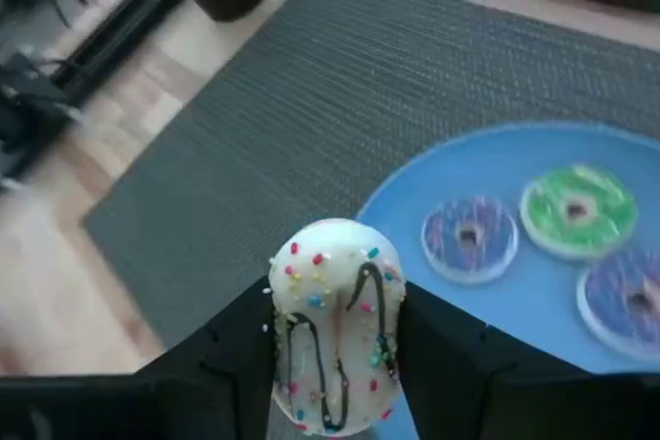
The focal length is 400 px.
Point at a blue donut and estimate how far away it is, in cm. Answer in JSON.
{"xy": [469, 230], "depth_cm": 22.0}
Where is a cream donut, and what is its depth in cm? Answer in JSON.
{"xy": [336, 276], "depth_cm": 8.9}
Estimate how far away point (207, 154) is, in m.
0.348
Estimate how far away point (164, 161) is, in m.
0.365
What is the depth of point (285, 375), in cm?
9.2
